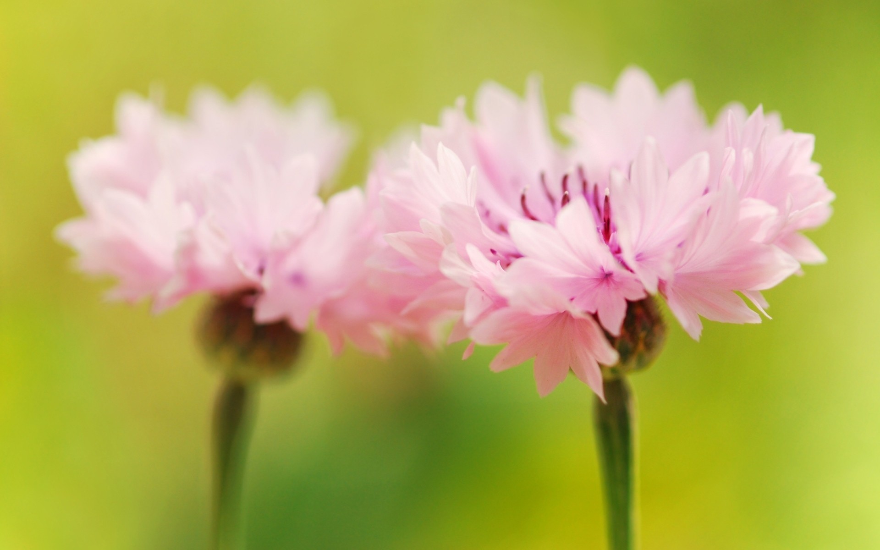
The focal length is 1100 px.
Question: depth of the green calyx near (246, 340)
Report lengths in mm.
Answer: Around 119mm.

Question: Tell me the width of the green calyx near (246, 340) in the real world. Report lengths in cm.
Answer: Around 0.9cm.

